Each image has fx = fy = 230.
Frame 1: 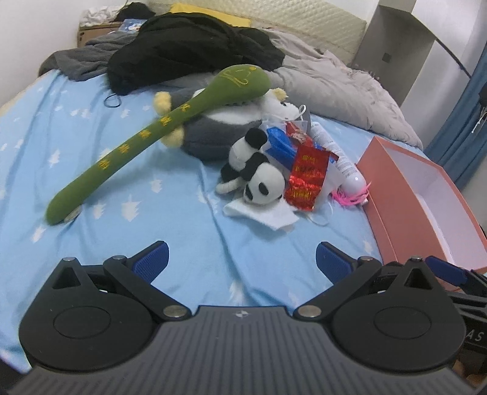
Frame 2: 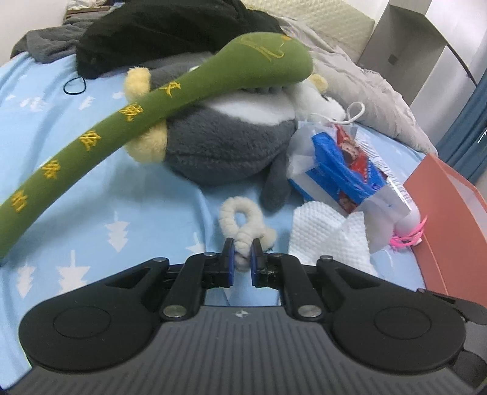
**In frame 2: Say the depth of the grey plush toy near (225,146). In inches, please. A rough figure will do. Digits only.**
7

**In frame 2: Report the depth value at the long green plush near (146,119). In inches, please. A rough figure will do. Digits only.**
6

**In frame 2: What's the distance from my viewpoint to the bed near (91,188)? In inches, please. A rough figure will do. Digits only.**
7

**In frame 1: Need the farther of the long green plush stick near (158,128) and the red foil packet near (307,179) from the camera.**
red foil packet

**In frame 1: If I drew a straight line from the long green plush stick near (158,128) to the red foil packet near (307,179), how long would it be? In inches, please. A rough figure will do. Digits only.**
10

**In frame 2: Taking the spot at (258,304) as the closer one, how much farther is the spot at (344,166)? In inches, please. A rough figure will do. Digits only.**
2

